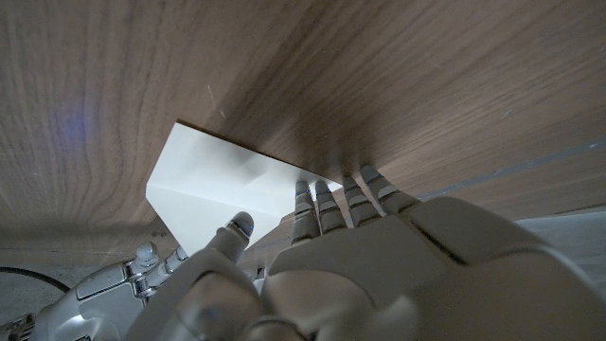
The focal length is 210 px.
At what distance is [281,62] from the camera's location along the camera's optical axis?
101mm

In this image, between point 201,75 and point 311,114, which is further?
point 311,114

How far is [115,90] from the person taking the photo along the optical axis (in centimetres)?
11.0

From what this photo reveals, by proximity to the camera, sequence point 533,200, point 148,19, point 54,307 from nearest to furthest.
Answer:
1. point 148,19
2. point 54,307
3. point 533,200

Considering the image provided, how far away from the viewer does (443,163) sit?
0.608 feet

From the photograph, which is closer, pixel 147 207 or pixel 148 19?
pixel 148 19

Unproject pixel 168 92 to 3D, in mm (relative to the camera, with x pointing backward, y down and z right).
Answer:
(-112, -41, -70)

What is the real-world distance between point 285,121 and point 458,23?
3.65 inches

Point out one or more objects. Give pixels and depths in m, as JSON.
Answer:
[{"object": "envelope", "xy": [227, 193], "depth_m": 0.217}]

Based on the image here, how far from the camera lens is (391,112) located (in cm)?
13.1

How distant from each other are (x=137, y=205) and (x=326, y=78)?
9.73 inches

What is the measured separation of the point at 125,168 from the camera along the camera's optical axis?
17.3 cm

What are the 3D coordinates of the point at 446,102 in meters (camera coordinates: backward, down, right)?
(-0.126, -0.040, 0.088)

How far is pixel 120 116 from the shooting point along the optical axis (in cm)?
12.5

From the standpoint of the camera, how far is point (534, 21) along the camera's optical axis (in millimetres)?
89

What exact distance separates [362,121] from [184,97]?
0.106m

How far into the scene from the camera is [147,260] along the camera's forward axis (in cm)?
24.9

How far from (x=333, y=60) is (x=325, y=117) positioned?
0.037m
